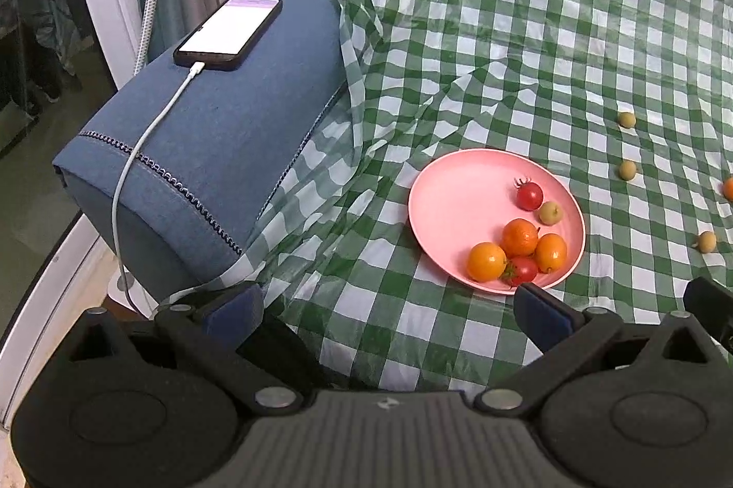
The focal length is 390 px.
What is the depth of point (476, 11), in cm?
62.9
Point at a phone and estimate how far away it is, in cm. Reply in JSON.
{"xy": [224, 39], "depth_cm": 35.4}
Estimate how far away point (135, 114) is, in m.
0.279
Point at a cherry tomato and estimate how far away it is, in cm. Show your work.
Pixel: (520, 270)
Edges: (500, 277), (536, 264)
Apparent span = sqrt((536 - 500)^2 + (277 - 264)^2) = 38 px
Physical span: about 3.7 cm
Depth = focal length * physical span / apparent span = 390 * 3.7 / 38 = 38.0 cm
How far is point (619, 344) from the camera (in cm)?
7.8
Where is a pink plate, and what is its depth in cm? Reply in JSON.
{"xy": [462, 200], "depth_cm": 43.4}
